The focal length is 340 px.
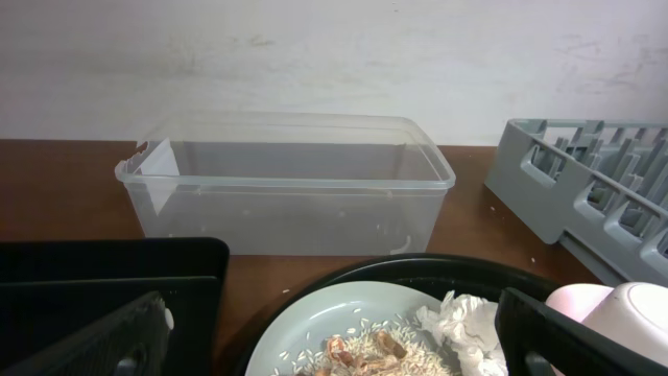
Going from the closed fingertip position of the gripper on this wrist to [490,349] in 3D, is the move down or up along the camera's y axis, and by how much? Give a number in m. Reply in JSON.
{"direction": "down", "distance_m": 0.080}

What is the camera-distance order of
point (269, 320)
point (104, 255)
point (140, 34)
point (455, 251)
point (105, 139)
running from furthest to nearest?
point (105, 139) > point (140, 34) > point (455, 251) > point (104, 255) > point (269, 320)

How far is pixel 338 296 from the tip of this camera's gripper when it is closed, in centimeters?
20.7

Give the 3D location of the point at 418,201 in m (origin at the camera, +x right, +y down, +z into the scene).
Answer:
(0.077, 0.012, 0.317)

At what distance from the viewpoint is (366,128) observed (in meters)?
0.453

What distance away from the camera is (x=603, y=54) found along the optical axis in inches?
23.16

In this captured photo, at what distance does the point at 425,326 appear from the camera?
28.2 cm

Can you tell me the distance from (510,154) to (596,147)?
0.173 m

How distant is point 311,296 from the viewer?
283mm

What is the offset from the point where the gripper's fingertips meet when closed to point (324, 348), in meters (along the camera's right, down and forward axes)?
(-0.008, 0.089, 0.164)

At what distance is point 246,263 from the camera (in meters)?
0.341

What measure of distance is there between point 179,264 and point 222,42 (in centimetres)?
35.5

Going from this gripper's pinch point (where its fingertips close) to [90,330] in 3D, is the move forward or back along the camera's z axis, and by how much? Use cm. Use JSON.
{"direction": "back", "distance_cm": 2.5}

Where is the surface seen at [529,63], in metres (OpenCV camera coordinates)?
(0.336, -0.217, 0.581)

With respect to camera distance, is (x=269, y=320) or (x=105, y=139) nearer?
(x=269, y=320)

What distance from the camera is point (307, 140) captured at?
0.472m

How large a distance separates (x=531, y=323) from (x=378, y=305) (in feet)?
0.759

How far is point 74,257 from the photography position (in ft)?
0.987

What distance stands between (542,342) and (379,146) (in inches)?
15.86

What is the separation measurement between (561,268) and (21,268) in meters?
0.534

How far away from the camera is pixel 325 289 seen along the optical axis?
289 mm

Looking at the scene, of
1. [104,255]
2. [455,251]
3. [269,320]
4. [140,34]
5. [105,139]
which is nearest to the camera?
[269,320]

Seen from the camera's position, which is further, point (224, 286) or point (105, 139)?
point (105, 139)

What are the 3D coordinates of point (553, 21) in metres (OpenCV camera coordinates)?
(0.358, -0.274, 0.550)

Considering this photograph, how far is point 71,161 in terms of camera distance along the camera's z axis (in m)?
0.506

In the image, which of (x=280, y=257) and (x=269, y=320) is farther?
(x=280, y=257)

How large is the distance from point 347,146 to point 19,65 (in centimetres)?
49.9
